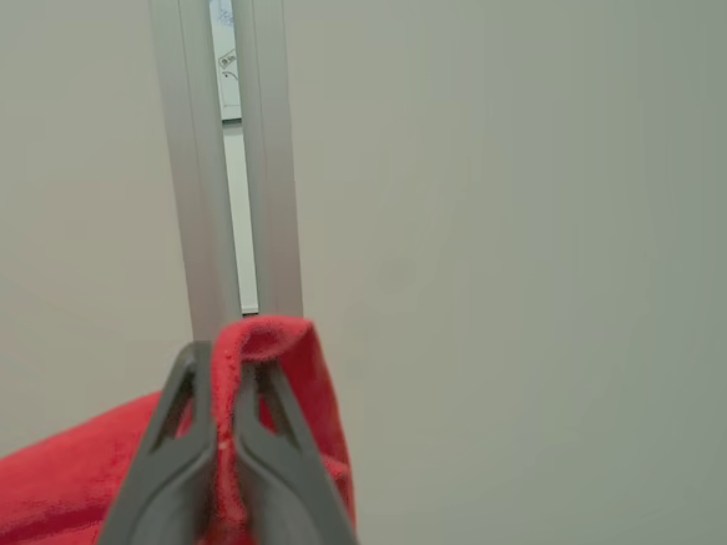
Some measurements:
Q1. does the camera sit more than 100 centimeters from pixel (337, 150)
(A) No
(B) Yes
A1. (A) No

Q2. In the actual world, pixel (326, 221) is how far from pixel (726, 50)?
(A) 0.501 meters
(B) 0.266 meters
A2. (B) 0.266 meters

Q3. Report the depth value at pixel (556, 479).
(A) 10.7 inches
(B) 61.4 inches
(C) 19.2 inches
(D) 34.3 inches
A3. (C) 19.2 inches

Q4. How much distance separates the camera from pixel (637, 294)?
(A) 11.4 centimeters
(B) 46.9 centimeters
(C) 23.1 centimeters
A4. (B) 46.9 centimeters

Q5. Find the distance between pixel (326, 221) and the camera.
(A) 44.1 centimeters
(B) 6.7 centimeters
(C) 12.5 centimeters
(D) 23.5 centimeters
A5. (A) 44.1 centimeters

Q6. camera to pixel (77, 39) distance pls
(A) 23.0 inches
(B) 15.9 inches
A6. (B) 15.9 inches

